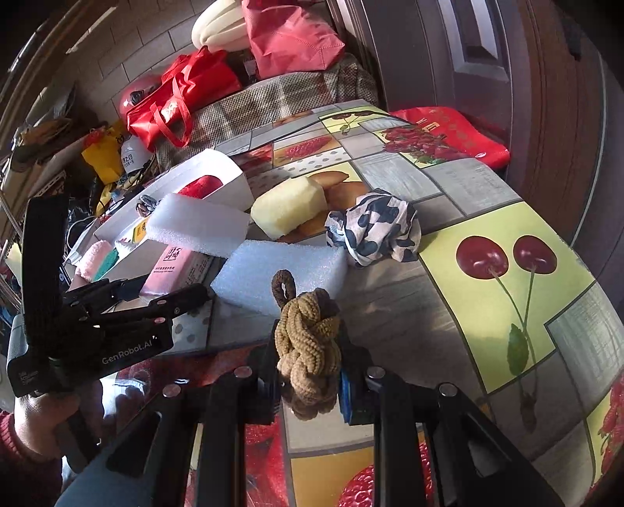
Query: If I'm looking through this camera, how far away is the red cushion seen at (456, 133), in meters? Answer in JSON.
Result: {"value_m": 0.441}
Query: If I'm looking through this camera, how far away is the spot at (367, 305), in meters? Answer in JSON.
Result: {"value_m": 0.141}
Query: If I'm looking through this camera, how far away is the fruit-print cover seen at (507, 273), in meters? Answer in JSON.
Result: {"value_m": 0.116}
